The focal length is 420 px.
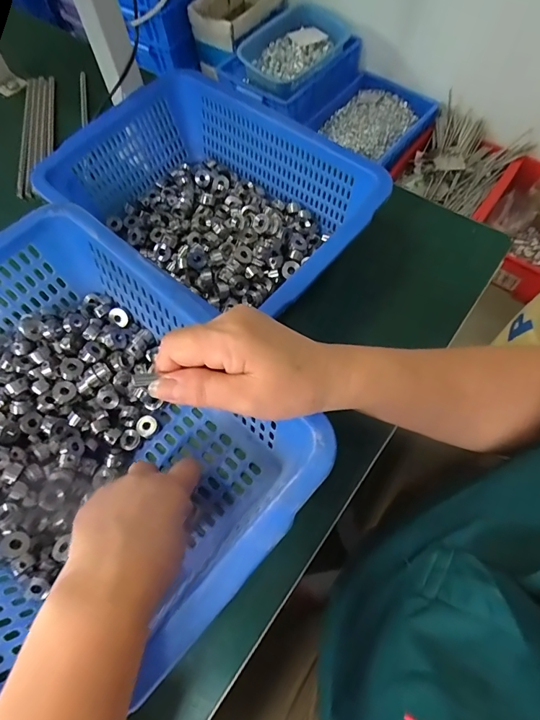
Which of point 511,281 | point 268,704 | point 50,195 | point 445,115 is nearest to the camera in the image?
point 50,195

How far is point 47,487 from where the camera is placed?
0.35 m

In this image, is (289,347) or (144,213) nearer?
(289,347)

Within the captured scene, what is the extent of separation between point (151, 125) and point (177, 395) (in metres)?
0.41

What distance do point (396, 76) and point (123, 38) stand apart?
6.399 ft

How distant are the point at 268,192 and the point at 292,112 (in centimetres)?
112.0

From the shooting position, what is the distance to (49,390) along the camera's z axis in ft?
1.28

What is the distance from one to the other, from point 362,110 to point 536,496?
5.749ft

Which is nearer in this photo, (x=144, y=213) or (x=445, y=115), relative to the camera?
(x=144, y=213)

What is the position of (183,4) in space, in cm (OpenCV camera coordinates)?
(-30.7, -126.5, 150.9)

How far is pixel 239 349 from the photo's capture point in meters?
0.25

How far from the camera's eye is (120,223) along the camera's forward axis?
1.667 ft

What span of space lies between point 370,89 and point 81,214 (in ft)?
5.56

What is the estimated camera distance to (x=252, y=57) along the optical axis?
148.3cm

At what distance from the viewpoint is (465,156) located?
1523 millimetres

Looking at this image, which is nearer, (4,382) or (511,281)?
(4,382)

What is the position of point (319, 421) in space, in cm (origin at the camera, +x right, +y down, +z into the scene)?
(3.4, 4.3, 29.2)

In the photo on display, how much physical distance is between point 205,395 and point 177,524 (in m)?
0.10

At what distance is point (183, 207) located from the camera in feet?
1.57

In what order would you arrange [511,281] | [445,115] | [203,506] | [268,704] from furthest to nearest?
1. [445,115]
2. [511,281]
3. [268,704]
4. [203,506]

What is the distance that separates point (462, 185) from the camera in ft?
4.69

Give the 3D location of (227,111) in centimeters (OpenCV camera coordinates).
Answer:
(-4.9, -28.6, 48.8)

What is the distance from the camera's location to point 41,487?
35.6 cm
